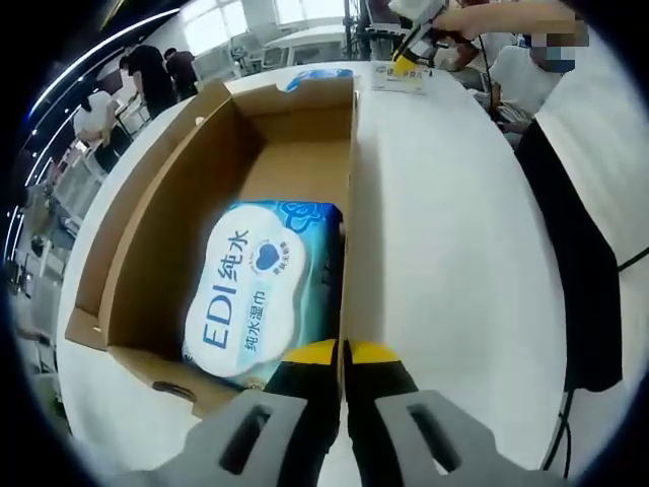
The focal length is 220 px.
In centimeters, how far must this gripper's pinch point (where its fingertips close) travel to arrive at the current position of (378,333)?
4.6

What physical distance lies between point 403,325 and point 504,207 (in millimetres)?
188

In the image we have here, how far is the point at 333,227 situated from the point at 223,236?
74 mm

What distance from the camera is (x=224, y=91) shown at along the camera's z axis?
0.19 meters

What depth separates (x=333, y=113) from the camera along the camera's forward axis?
217 millimetres

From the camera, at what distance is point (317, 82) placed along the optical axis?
0.18 metres

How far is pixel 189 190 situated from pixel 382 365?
19.9cm

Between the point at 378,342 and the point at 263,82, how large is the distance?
64.8 centimetres

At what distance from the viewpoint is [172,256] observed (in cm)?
14.0

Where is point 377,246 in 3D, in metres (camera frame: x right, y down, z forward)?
(0.035, -0.001, 0.186)

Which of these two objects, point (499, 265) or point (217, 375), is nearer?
point (217, 375)

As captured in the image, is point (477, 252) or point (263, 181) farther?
point (263, 181)

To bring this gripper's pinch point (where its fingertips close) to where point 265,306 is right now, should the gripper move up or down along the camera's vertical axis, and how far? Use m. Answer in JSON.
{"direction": "up", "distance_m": 0.019}

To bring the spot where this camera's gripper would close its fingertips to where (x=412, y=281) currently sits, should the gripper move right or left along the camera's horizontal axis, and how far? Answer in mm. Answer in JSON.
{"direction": "right", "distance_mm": 64}

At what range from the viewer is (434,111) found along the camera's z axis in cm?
29.6

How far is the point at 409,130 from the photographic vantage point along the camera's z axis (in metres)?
0.27

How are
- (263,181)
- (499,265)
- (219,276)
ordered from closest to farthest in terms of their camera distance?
(219,276)
(499,265)
(263,181)

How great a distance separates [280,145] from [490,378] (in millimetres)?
353

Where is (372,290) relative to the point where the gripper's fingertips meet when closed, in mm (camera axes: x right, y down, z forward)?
(31, -16, 44)

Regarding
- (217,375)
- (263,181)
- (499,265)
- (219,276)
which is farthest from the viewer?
(263,181)

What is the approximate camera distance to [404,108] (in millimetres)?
300

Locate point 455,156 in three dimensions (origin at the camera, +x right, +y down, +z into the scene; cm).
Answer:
(15.8, -12.0, 23.6)

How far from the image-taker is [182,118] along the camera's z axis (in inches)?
8.21

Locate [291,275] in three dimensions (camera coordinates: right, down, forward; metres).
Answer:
(-0.025, 0.015, 0.113)

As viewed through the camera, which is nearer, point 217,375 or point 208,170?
point 217,375

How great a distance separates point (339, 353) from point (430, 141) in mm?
285

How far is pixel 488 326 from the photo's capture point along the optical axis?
142 mm
